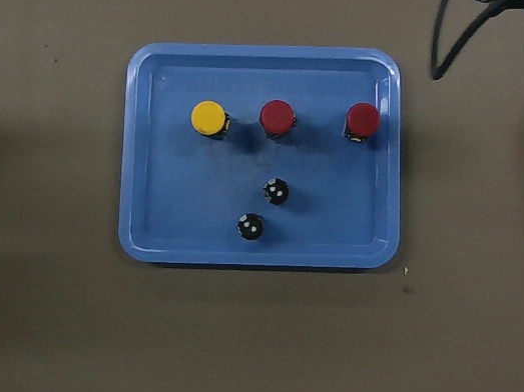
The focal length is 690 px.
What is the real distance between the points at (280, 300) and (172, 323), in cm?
13.2
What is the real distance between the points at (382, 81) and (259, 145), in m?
0.171
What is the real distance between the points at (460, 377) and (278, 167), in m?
0.331
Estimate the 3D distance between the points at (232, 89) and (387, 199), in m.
0.233
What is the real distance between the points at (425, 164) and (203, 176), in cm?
27.5
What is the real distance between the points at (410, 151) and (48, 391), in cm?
52.3
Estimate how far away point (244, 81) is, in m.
0.861
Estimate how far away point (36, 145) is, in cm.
85.0
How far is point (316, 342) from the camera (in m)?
0.824
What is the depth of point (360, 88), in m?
0.856
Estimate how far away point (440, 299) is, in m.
0.834
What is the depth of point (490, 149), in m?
0.850
